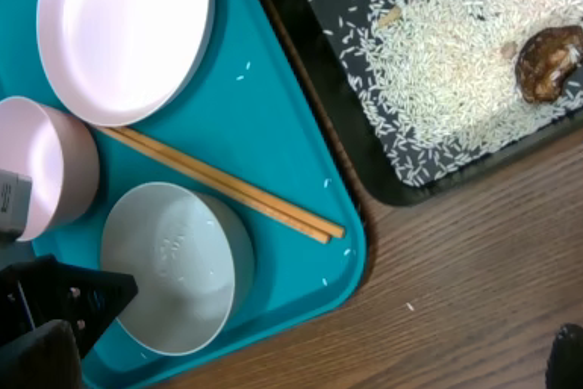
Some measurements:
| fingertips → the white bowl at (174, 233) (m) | 0.312 |
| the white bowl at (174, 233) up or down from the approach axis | down |
